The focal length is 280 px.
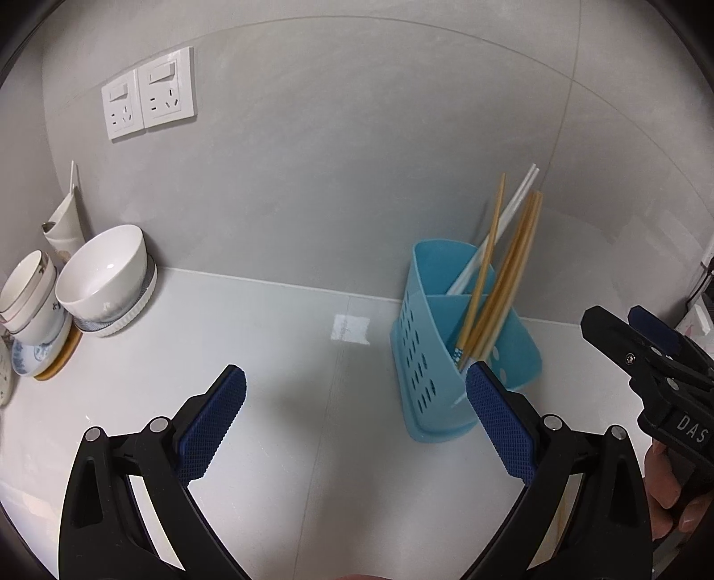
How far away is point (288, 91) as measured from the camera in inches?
7.89

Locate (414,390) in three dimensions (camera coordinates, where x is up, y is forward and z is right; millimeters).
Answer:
(-91, 242, 56)

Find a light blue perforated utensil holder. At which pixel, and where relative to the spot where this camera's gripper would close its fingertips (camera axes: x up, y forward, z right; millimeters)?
[429,357], offset (-15, 71, 57)

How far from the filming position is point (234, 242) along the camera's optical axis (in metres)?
0.34

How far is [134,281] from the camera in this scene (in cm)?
29.0

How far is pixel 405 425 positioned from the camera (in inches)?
10.05

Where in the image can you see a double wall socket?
(149,100)

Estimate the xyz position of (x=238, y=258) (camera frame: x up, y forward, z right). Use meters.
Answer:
(0.047, 0.355, -0.159)

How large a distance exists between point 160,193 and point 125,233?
10.6 cm

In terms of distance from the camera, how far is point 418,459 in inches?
9.06

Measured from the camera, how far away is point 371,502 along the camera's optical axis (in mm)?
199

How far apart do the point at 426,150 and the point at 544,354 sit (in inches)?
12.60

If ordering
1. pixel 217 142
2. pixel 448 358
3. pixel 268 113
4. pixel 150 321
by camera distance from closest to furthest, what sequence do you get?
pixel 448 358 < pixel 268 113 < pixel 217 142 < pixel 150 321

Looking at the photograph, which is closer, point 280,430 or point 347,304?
point 280,430

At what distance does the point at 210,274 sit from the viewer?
0.38 m

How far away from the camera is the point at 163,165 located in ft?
0.84

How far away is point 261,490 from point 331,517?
6.9cm

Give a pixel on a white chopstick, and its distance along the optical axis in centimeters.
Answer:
[513,200], 22.9 centimeters

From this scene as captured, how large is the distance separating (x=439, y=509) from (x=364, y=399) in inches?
5.65

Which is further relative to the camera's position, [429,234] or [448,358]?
[429,234]
